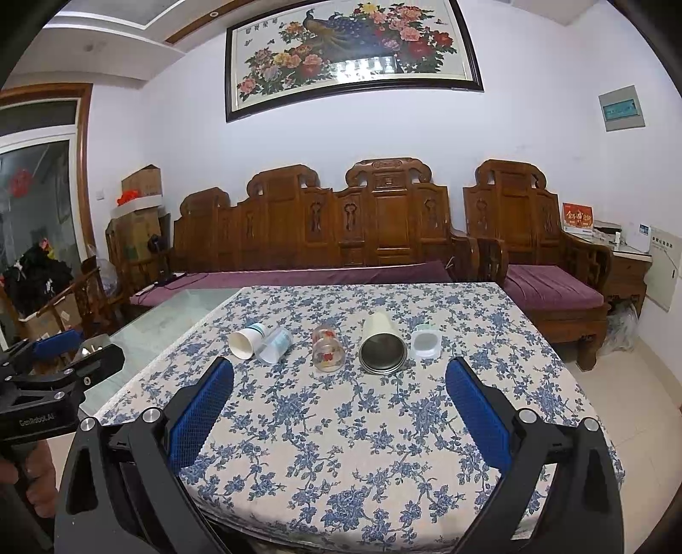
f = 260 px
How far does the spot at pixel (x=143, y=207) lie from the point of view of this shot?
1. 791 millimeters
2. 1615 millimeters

2. 1615 millimeters

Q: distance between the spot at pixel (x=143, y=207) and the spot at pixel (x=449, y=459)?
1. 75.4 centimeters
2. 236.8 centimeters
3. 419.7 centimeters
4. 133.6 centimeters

2. 236.8 centimeters

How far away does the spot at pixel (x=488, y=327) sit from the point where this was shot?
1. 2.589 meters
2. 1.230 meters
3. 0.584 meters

3. 0.584 meters

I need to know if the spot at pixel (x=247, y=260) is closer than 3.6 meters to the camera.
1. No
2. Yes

2. Yes

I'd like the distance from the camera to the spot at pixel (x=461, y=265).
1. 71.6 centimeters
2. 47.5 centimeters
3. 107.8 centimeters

3. 107.8 centimeters

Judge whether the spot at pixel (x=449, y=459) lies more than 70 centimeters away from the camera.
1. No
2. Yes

1. No

